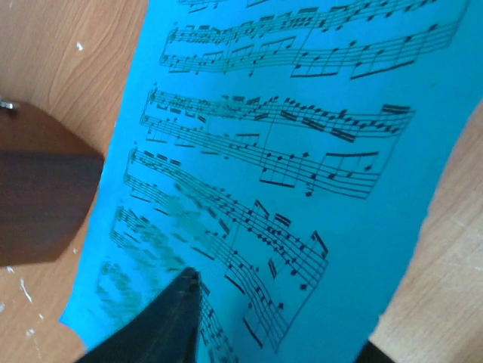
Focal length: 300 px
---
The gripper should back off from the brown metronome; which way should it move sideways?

Right.

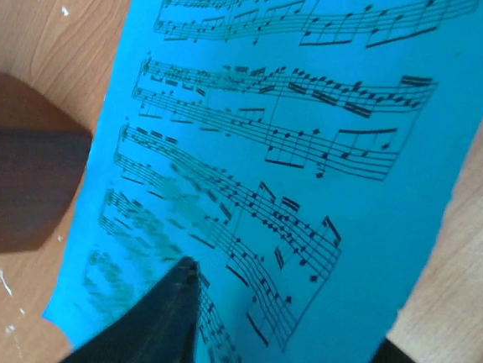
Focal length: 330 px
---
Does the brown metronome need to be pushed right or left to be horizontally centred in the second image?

Right.

